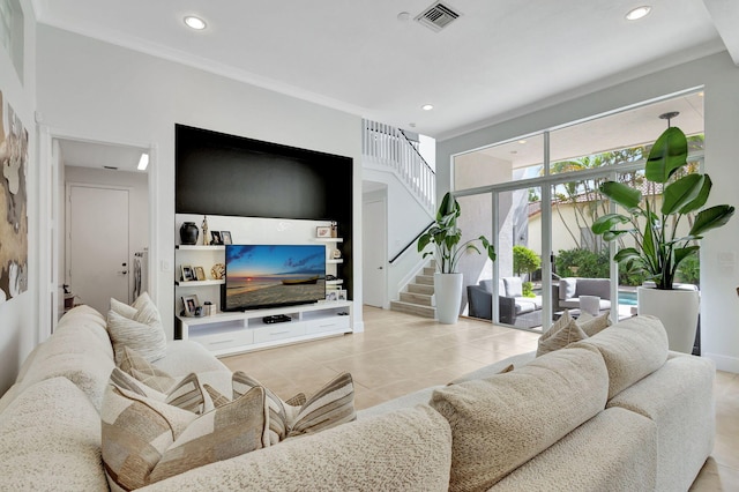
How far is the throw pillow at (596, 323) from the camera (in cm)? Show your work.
Opposite edges: (580, 327), (611, 321)
Actual span ≈ 16.9 cm
Span in pixels = √((611 − 580)² + (327 − 321)²) = 32 px
Focal length ≈ 360 px
Distance = focal length × actual span / span in pixels = 360 × 16.9 / 32 = 190.1 cm
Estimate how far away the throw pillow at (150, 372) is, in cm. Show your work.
Opposite edges: (117, 353), (171, 389)
Actual span ≈ 30.6 cm
Span in pixels = √((171 − 117)² + (389 − 353)²) = 65 px
Distance = focal length × actual span / span in pixels = 360 × 30.6 / 65 = 169.5 cm
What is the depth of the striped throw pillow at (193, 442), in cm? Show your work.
Opposite edges: (101, 437), (268, 438)
Actual span ≈ 35.1 cm
Span in pixels = √((268 − 101)² + (438 − 437)²) = 167 px
Distance = focal length × actual span / span in pixels = 360 × 35.1 / 167 = 75.7 cm
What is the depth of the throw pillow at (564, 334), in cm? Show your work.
Opposite edges: (535, 356), (586, 334)
Actual span ≈ 26.3 cm
Span in pixels = √((586 − 535)² + (356 − 334)²) = 56 px
Distance = focal length × actual span / span in pixels = 360 × 26.3 / 56 = 169.1 cm
